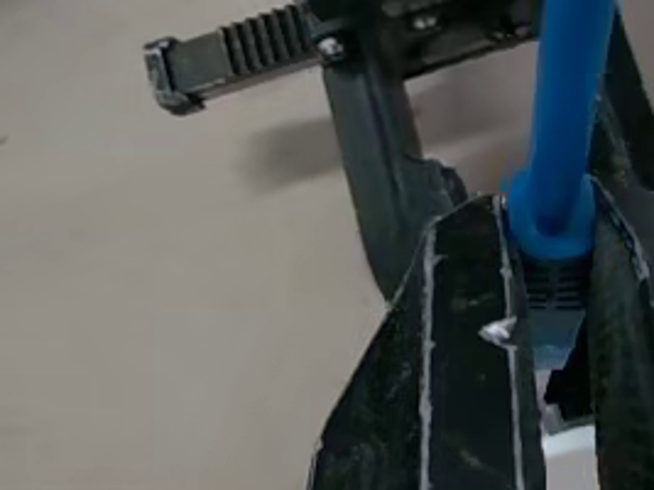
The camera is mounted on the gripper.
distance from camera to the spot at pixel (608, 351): 8 centimeters
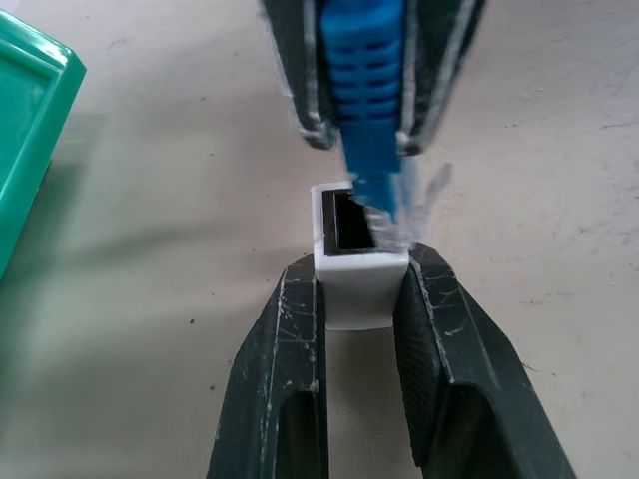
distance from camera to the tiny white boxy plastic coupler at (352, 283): 8 centimeters
